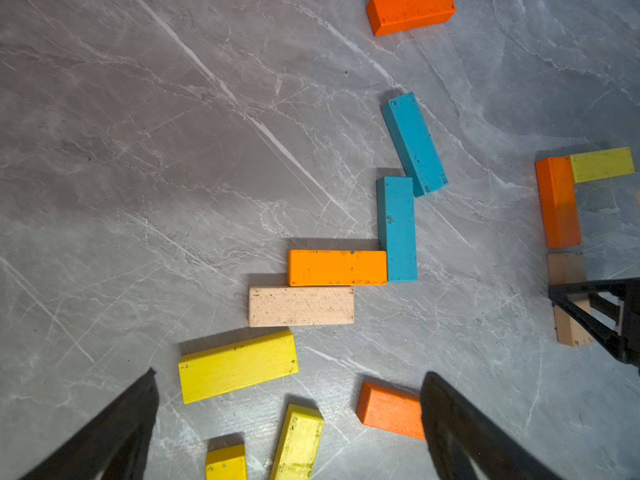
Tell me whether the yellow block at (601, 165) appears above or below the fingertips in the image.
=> above
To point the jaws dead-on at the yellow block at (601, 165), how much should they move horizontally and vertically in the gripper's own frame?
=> right by 338 millimetres, up by 21 millimetres
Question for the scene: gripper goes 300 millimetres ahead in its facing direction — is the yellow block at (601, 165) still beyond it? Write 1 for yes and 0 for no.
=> 0
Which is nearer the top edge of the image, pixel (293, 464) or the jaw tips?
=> the jaw tips
